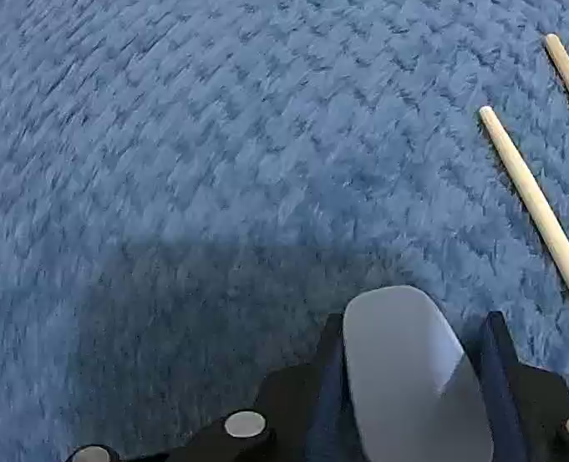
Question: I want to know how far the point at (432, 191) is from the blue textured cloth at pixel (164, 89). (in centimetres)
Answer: 10.6

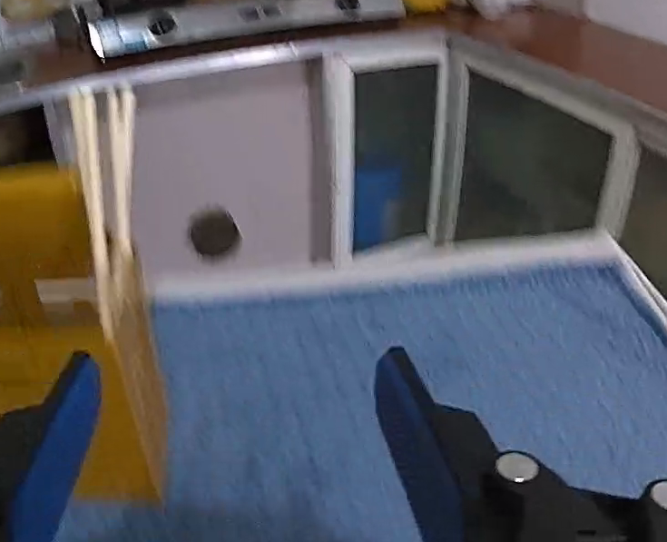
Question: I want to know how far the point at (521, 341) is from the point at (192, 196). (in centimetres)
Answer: 96.0

